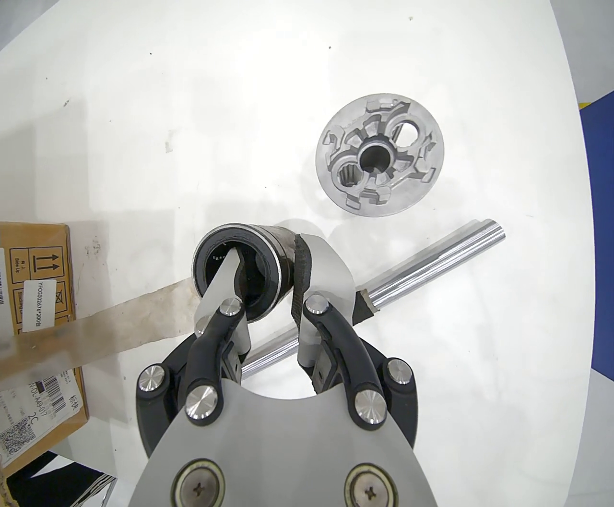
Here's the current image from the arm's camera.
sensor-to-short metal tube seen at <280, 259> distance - 10.4 centimetres
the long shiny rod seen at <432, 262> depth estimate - 14.1 centimetres
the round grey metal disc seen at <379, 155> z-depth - 10.0 centimetres
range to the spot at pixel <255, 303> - 10.9 centimetres
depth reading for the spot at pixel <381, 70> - 14.9 centimetres
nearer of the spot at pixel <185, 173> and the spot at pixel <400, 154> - The spot at pixel <400, 154>
